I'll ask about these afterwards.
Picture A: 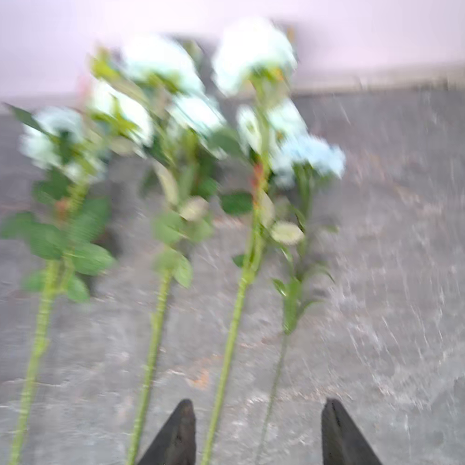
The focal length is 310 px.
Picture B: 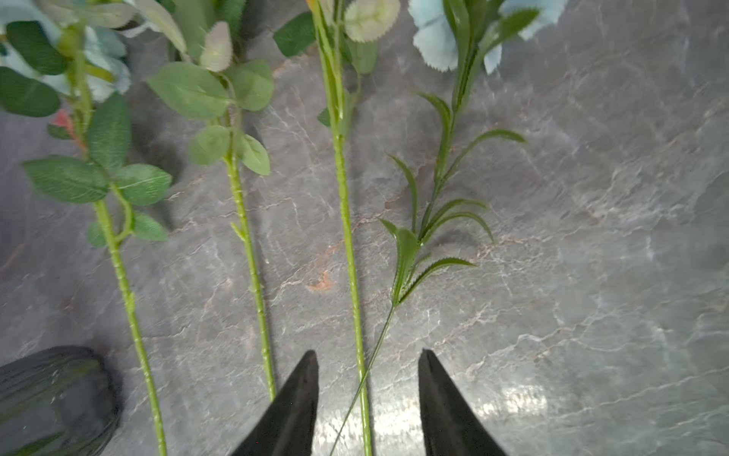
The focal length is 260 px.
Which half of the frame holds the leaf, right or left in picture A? Left.
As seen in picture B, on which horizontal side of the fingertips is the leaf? Left.
